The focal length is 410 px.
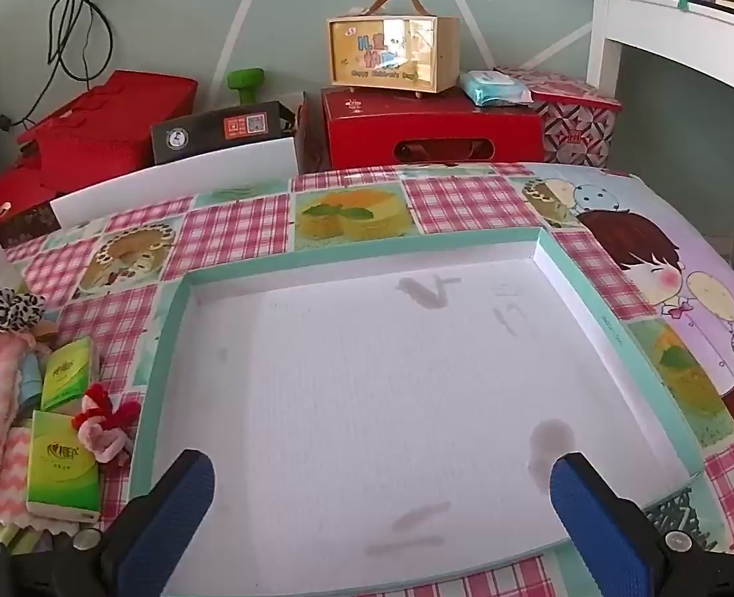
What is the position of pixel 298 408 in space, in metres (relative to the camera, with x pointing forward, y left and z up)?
(0.229, 0.041, -0.064)

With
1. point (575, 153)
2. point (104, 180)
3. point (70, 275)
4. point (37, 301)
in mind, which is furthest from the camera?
point (575, 153)

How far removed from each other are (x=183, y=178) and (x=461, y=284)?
40.5cm

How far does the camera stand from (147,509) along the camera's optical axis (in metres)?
0.07

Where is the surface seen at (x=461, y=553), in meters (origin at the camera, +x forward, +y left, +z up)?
(0.159, -0.044, -0.119)

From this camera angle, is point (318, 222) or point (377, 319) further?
point (318, 222)

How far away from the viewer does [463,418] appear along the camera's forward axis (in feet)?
0.71

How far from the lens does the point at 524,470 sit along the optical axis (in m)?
0.19

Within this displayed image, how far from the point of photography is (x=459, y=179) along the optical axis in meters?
0.44

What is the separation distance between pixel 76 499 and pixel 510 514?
0.772 feet

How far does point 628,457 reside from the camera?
182mm

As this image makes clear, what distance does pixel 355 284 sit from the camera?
1.013ft

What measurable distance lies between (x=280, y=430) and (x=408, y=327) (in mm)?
109

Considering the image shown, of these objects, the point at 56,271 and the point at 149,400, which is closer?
the point at 149,400

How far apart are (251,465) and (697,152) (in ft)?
4.27

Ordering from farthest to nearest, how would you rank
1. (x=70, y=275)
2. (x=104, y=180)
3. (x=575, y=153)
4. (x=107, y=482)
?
(x=575, y=153) → (x=104, y=180) → (x=70, y=275) → (x=107, y=482)

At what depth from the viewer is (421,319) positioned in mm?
277

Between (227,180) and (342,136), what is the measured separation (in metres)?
0.17

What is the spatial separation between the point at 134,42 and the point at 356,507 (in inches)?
34.63

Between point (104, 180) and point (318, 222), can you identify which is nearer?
point (318, 222)

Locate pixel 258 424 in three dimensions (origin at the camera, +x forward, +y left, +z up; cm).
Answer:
(22.2, 6.4, -7.2)

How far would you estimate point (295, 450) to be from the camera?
8.17 inches

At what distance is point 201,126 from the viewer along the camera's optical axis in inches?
18.69
